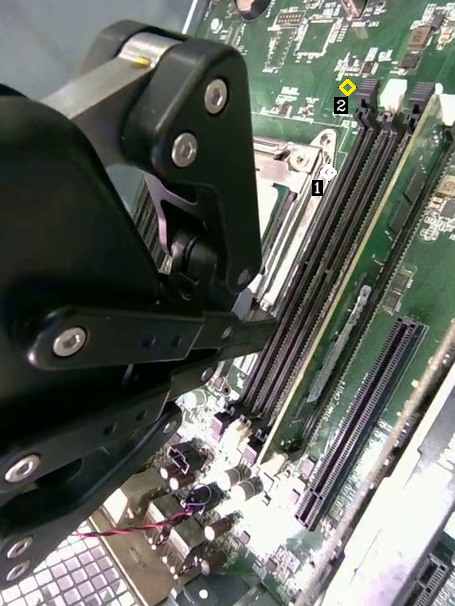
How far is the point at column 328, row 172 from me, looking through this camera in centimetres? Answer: 16.6
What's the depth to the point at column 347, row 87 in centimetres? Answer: 16.5
